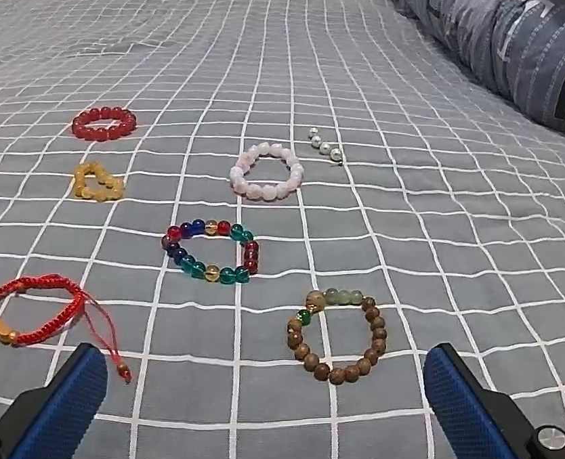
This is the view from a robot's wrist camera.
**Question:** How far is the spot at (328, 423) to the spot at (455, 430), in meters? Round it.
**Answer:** The distance is about 0.11 meters.

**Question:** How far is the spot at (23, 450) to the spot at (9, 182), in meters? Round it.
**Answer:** The distance is about 0.34 meters.

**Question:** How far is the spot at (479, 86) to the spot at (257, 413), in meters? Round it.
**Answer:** The distance is about 0.77 meters.

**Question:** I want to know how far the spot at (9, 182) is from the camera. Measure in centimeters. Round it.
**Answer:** Close to 32 centimeters.

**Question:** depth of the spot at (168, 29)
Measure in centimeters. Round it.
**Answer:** Its depth is about 81 centimeters.

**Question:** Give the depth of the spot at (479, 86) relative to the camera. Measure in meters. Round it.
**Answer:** Maybe 0.73 meters.

